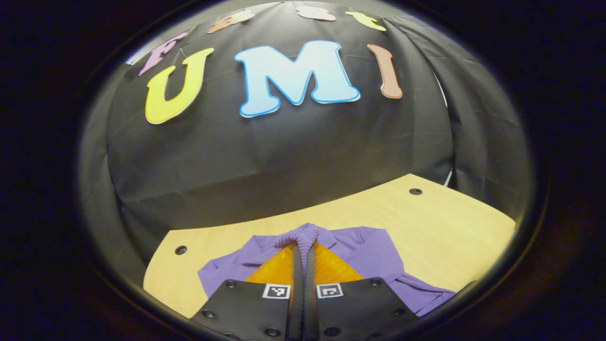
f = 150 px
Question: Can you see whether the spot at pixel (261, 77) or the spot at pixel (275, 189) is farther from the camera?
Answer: spot at pixel (275, 189)

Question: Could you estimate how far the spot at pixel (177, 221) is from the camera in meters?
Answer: 0.460

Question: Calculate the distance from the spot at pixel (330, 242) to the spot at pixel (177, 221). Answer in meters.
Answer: 0.630

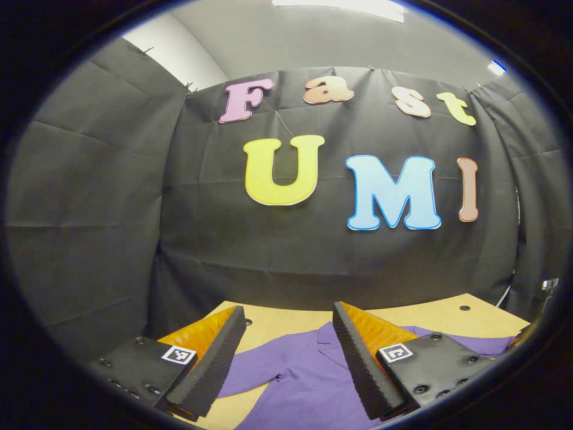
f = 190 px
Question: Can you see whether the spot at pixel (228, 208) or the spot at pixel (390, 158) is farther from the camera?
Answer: spot at pixel (228, 208)

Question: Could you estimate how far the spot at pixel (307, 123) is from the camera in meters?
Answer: 0.555

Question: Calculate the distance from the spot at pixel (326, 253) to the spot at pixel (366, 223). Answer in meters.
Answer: 0.141

